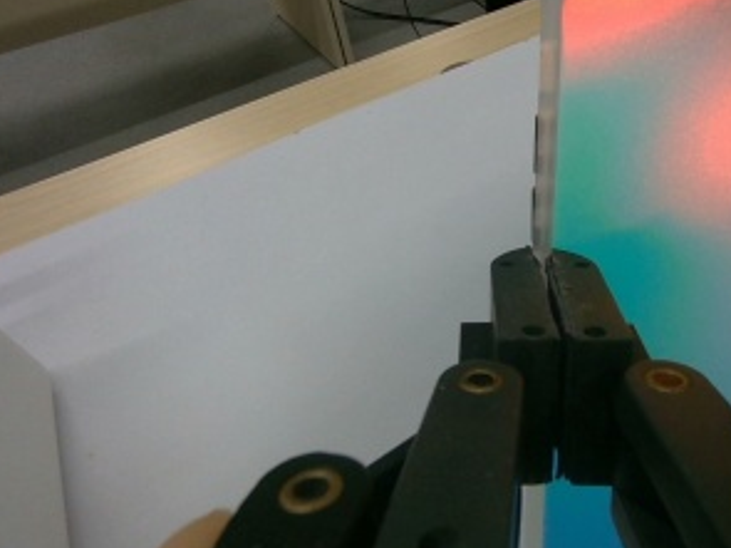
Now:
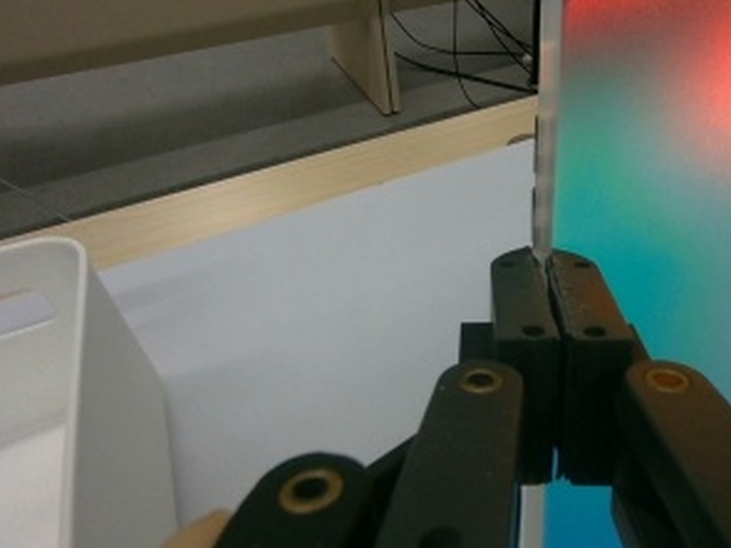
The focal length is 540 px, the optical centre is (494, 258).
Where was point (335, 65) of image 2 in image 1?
[282, 23]
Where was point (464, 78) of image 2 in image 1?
[418, 21]
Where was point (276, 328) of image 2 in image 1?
[182, 302]
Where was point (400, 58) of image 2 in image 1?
[347, 6]
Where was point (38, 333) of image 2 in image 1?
out of view
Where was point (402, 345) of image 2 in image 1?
[323, 305]
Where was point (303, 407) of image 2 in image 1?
[213, 385]
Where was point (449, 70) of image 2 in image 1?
[401, 15]
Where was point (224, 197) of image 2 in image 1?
[129, 166]
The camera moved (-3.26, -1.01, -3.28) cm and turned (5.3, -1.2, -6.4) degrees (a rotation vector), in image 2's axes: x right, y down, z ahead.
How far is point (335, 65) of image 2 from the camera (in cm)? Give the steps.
Same point in image 1: (282, 23)
Lens distortion: small
With the camera's turn undone = (282, 23) rotated by (-5.3, 1.2, 6.4) degrees = (326, 61)
Shift in x = 326 − 335 = -9 px, too small to triangulate
Depth ≈ 218.3 cm
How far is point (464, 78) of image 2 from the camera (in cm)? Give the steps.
Same point in image 1: (418, 21)
Lens distortion: small
With the camera's turn undone = (418, 21) rotated by (-5.3, 1.2, 6.4) degrees = (455, 73)
Shift in x = 455 − 464 = -9 px, too small to triangulate
Depth ≈ 200.6 cm
